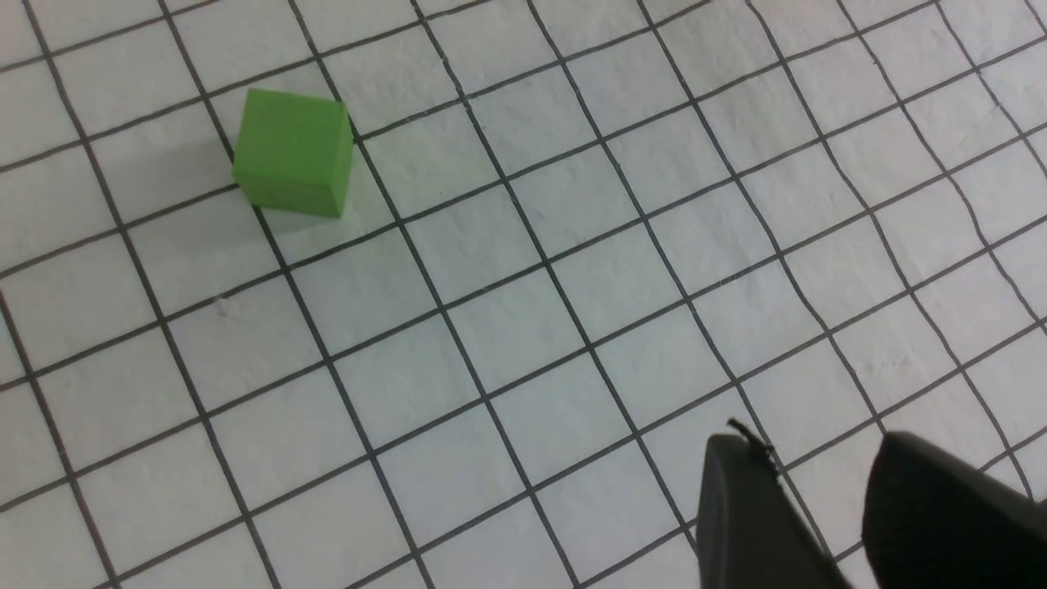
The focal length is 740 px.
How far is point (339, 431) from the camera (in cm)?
28.4
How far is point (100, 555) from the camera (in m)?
0.259
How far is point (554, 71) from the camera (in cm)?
33.5
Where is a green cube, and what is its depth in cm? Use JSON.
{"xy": [294, 150], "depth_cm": 26.6}
